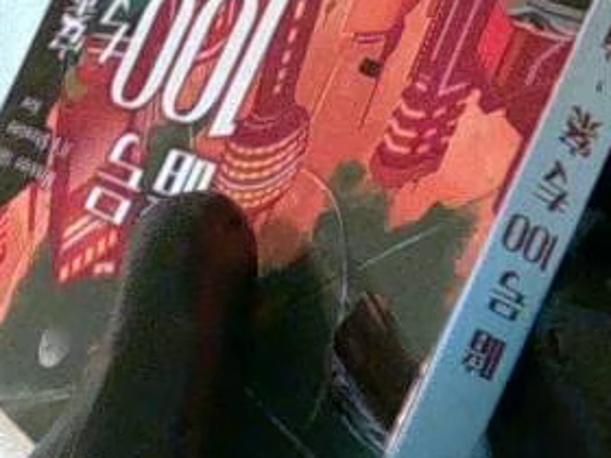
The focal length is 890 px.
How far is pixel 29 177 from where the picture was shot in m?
0.17

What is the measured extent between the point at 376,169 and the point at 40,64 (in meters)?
0.11

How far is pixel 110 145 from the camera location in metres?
0.15

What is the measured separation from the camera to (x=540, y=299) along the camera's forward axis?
0.281 ft

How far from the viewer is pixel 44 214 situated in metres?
0.16

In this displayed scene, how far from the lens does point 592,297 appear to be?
0.09m

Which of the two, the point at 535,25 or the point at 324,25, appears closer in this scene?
the point at 535,25

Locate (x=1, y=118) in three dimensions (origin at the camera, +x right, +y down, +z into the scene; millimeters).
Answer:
(-64, -23, 184)

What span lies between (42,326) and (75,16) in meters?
0.07

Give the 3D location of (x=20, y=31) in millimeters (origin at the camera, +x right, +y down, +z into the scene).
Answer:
(-68, -47, 210)

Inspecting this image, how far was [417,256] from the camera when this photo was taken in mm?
88

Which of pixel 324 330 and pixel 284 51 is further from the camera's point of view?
pixel 284 51

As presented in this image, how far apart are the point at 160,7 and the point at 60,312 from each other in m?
0.06

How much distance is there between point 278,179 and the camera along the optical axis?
0.11 meters

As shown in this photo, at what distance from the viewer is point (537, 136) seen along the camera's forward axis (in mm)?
84

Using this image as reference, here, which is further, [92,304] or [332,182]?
[92,304]

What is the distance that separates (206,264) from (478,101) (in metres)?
0.03

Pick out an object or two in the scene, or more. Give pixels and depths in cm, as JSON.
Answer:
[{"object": "book", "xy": [339, 53], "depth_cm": 11.3}]
